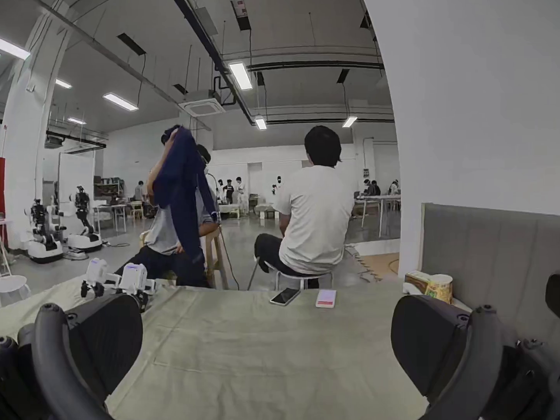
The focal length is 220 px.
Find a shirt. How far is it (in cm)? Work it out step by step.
Position in the image: (317, 201)
Opposite edges: (308, 167), (322, 273)
Size in the image = √((322 − 308)² + (273 − 167)²) = 107 px
True size ≈ 58.2 cm
Distance from the camera = focal length × true size / size in the image = 220 × 58.2 / 107 = 119.7 cm
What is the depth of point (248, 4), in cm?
394.3
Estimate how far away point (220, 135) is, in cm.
897.8
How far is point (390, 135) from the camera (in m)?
8.361
